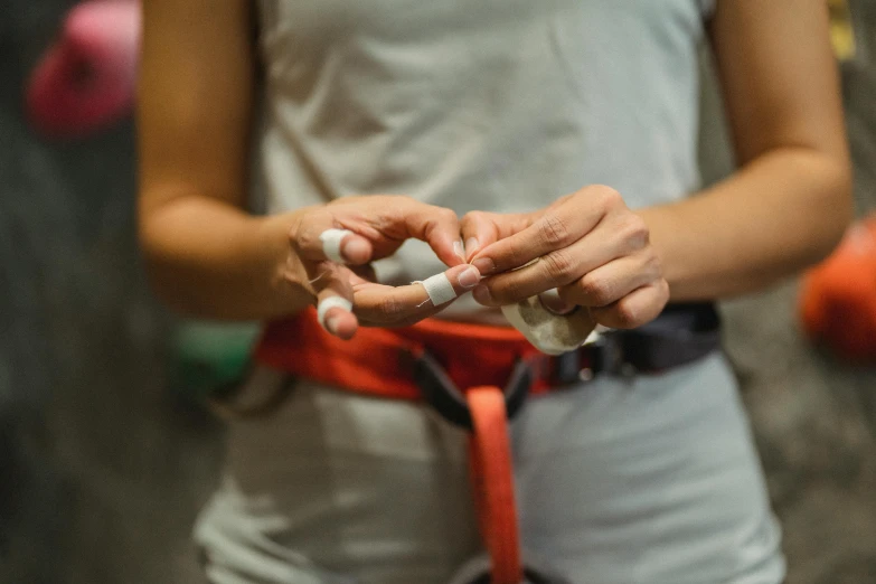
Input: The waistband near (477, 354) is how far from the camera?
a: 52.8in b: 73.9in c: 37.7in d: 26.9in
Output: d: 26.9in
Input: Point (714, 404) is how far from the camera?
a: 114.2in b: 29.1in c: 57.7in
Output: b: 29.1in
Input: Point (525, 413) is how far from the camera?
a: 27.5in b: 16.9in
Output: a: 27.5in
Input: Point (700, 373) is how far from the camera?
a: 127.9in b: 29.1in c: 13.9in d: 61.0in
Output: b: 29.1in
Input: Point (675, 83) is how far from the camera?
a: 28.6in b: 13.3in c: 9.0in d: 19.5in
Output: a: 28.6in
